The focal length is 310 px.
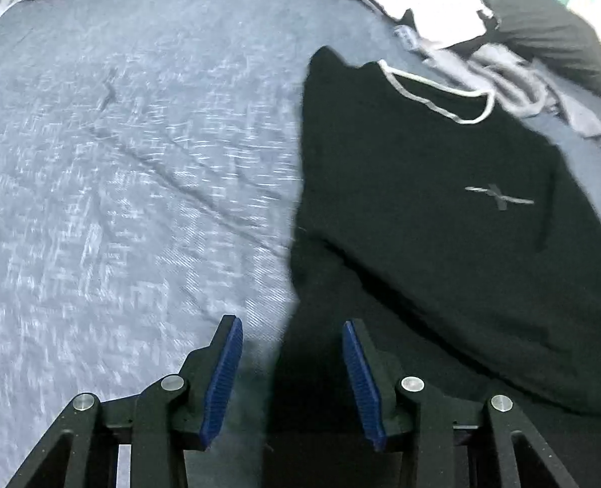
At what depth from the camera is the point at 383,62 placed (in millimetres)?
308

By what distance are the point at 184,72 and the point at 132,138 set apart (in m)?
0.107

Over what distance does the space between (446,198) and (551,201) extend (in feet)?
0.572

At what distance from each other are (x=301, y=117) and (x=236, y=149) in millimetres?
66

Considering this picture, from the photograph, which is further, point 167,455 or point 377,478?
point 377,478

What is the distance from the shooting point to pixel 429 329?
0.177m

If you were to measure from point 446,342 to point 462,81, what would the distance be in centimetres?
37.7

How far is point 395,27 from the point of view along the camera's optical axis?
430 mm

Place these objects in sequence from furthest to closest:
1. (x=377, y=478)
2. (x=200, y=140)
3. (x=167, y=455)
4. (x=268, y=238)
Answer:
(x=200, y=140)
(x=268, y=238)
(x=377, y=478)
(x=167, y=455)

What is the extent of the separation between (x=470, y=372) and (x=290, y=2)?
1.820 ft

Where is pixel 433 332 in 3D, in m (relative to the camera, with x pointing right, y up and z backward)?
(0.083, -0.055, -0.176)

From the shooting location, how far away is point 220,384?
83 mm

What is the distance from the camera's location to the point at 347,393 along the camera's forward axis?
153 mm

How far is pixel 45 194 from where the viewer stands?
0.176 m

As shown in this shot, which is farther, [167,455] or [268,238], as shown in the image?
[268,238]

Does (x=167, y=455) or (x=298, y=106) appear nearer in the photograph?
(x=167, y=455)

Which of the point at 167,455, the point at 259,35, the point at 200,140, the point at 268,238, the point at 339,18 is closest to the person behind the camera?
the point at 167,455

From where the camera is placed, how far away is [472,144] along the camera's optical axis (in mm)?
284

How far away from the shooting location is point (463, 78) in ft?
1.179

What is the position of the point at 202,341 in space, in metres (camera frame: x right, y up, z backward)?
(-0.054, -0.054, -0.160)

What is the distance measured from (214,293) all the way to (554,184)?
39.3cm

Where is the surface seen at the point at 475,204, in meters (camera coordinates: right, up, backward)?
(0.154, 0.035, -0.240)

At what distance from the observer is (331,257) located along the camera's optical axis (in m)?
0.189
